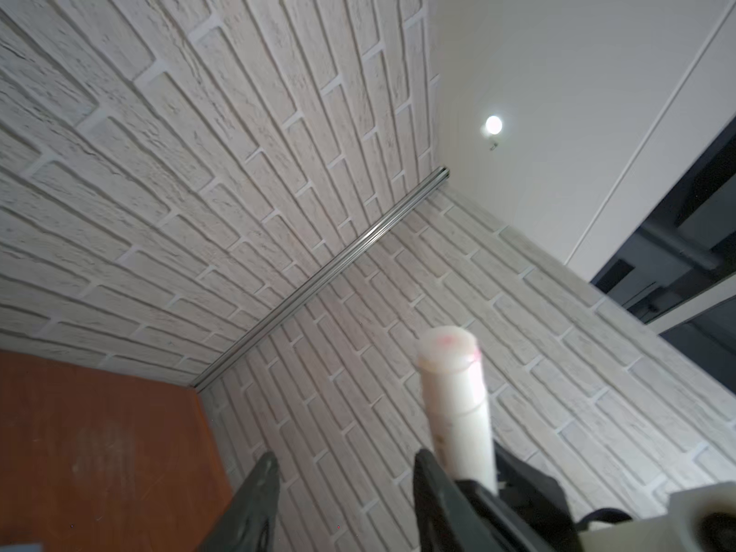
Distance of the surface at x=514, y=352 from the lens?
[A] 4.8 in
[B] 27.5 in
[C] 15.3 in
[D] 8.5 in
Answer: B
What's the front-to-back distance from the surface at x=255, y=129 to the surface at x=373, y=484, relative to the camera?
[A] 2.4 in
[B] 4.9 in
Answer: B
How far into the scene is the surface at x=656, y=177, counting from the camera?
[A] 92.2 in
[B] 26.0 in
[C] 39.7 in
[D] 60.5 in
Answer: D
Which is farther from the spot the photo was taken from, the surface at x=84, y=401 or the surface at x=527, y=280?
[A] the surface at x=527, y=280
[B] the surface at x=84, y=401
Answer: A
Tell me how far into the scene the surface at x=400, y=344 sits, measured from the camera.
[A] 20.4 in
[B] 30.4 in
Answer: B
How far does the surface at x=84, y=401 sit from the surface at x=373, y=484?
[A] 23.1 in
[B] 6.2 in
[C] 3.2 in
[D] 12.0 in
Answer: A
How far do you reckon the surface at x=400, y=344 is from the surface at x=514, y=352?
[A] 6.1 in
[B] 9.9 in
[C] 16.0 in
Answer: B
